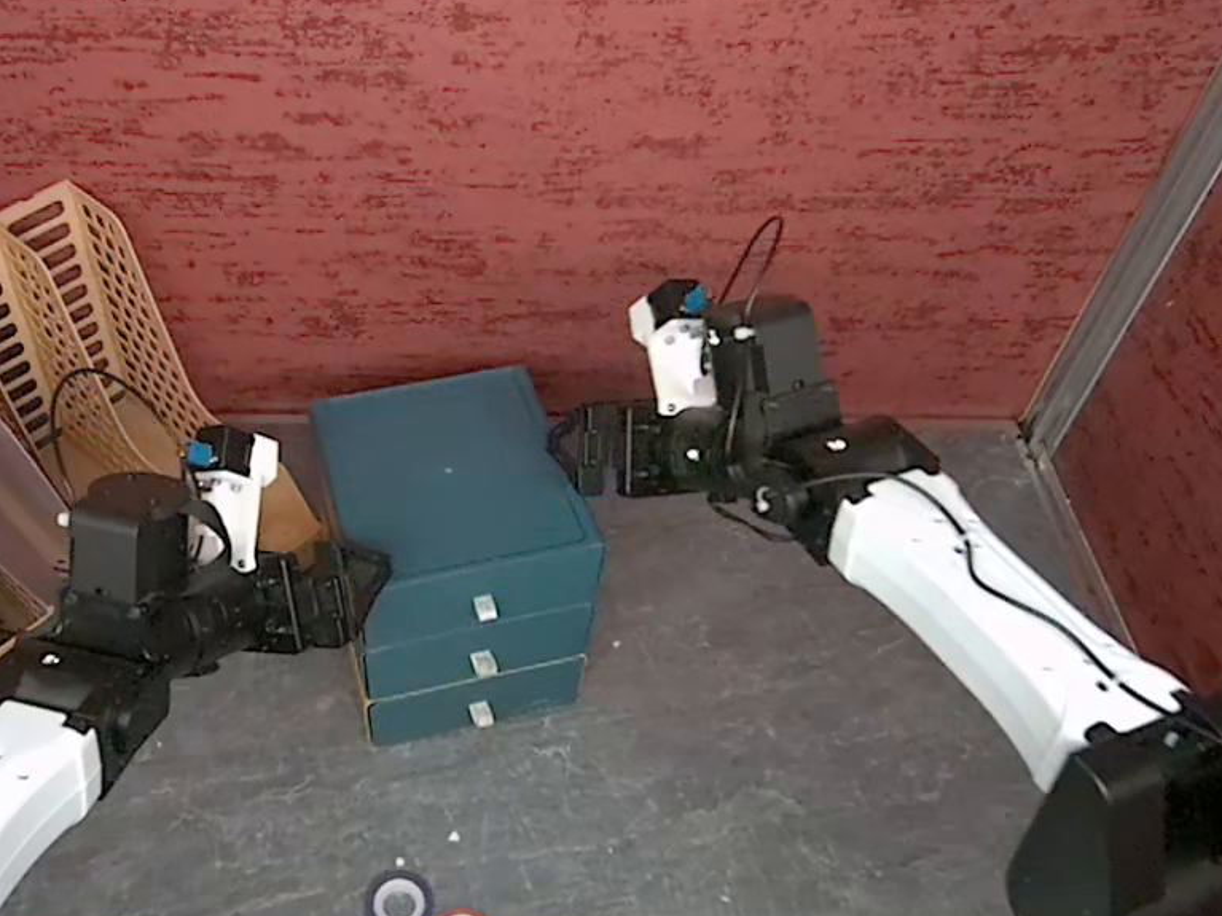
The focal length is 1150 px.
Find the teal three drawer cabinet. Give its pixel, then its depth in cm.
(480, 614), 85.0 cm
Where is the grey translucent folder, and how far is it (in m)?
(15, 510), 1.148 m
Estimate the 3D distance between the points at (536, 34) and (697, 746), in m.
0.611
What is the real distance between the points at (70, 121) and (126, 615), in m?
0.567
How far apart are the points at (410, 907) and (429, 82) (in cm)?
67.5
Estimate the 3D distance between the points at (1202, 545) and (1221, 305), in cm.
21.1
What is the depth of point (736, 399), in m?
0.702
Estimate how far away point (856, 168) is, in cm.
103.4
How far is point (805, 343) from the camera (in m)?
0.675
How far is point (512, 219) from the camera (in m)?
1.075
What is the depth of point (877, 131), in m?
1.003
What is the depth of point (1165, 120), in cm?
100.2
